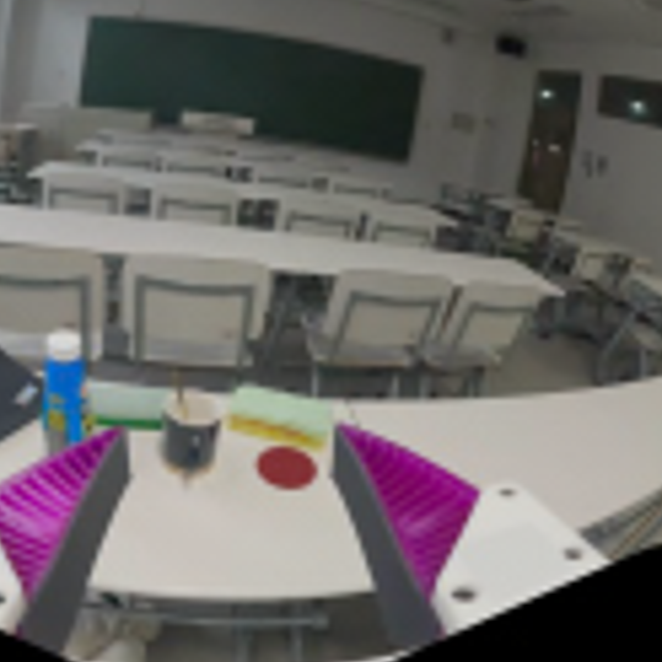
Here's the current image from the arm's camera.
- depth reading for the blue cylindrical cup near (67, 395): 0.47 m
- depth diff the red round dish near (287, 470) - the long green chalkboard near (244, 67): -4.89 m
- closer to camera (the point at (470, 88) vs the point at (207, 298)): The point at (207, 298)
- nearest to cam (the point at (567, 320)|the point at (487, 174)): The point at (567, 320)
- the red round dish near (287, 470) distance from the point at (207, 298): 0.79 m
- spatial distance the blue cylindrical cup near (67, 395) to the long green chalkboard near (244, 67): 6.28 m
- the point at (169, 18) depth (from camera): 4.94 m
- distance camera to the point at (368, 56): 5.91 m
